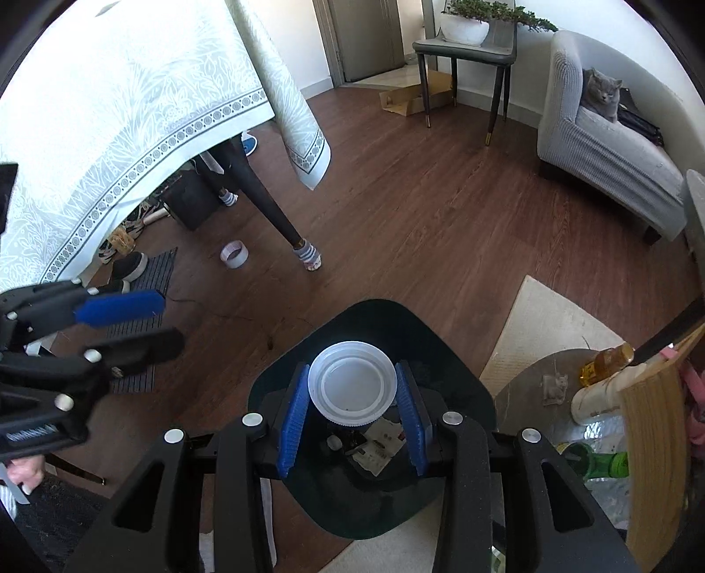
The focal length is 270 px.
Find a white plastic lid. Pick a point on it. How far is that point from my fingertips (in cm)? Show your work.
Where the fingertips would meet: pixel (353, 371), depth ≈ 12.9 cm
White plastic lid: pixel (351, 377), depth ≈ 11.9 cm
Forward = object depth − fingertip depth = 11.9 − 12.9 = -1.0 cm
Right of the fingertips ≈ -0.1 cm
Down from the fingertips ≈ -0.1 cm
Straight-line distance = √(forward² + right² + down²) = √((-1.0)² + (-0.1)² + (-0.1)²) = 1.0 cm
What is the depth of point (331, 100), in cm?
146.7
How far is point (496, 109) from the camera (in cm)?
78.0
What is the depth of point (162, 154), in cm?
25.2
